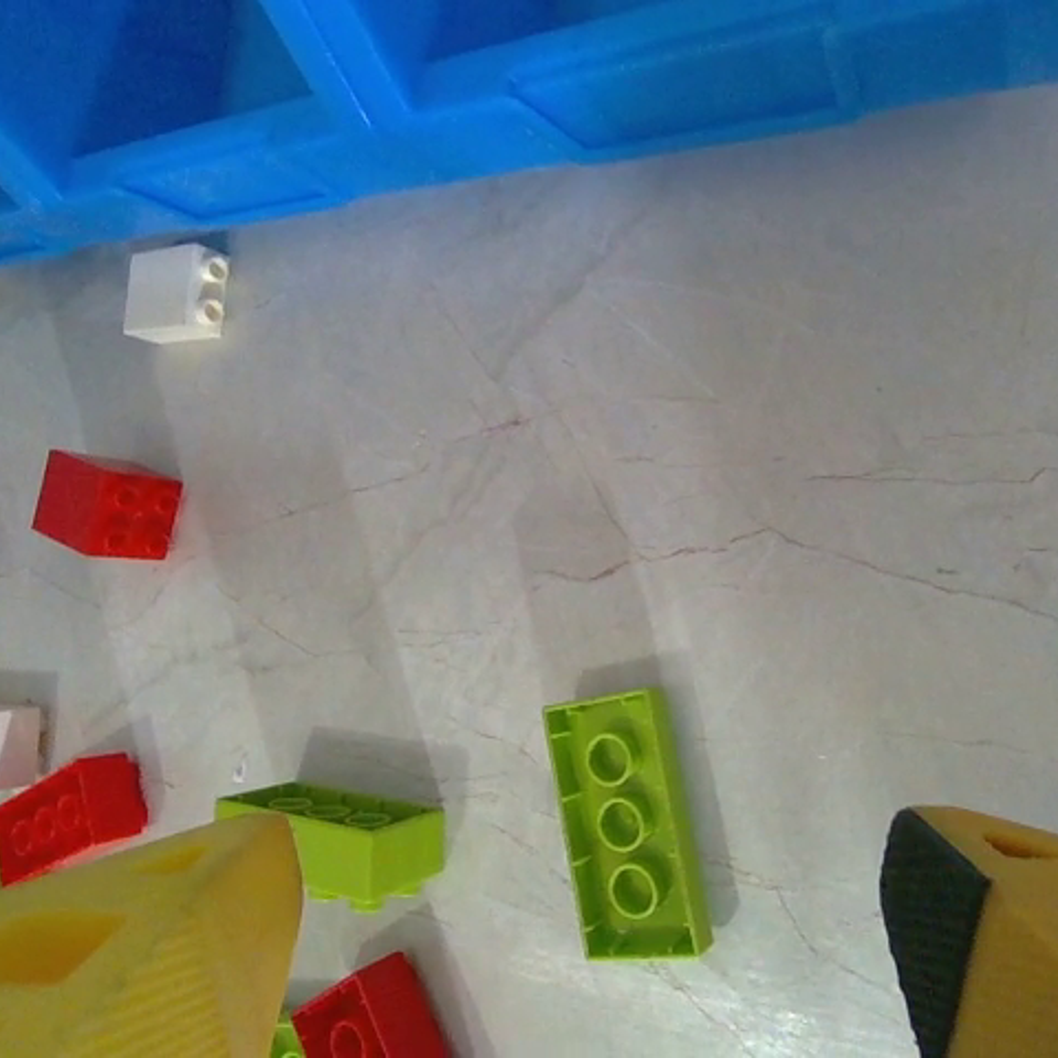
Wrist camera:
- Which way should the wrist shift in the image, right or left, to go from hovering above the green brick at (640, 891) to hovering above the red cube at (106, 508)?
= left
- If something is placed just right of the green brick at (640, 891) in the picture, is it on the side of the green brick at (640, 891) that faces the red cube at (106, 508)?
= no
